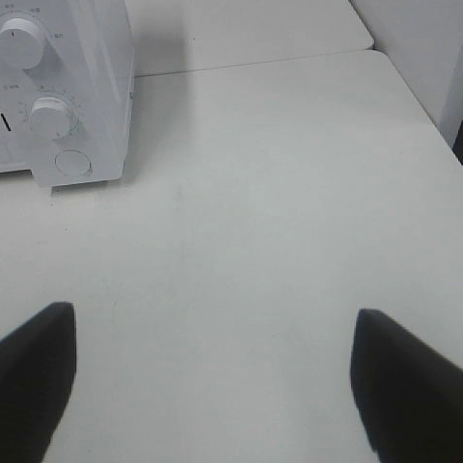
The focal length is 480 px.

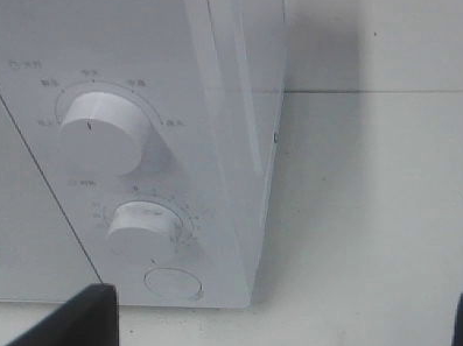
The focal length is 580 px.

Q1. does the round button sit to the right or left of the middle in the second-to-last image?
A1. Left.

